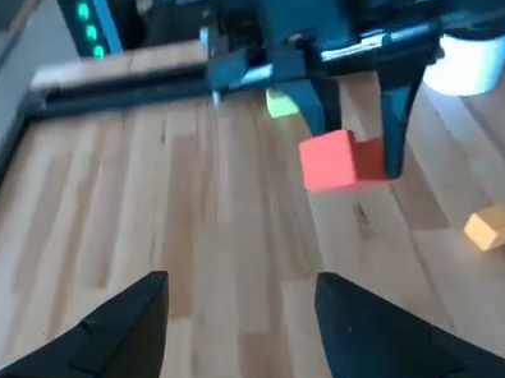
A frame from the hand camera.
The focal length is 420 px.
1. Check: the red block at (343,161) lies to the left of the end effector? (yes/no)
no
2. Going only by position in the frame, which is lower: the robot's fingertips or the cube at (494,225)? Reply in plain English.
In the frame, the robot's fingertips appear lower than the cube at (494,225).
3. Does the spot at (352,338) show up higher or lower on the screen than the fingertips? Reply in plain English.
The spot at (352,338) is lower in the image.
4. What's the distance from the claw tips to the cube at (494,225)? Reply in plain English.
The straight-line distance between the gripper tips and the cube at (494,225) is 365 mm.
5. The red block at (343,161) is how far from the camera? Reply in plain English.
Along the camera's viewing axis, the red block at (343,161) is 225 mm out.
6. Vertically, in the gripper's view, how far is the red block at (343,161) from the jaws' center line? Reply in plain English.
In end-effector coordinates, the vertical delta from the gripper's pointing axis to the red block at (343,161) is 9 mm up.
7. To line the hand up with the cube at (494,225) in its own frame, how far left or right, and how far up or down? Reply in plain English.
In the end effector's frame, pointing the fingers straight at the cube at (494,225) calls for a shift of 248 mm right and 77 mm down.
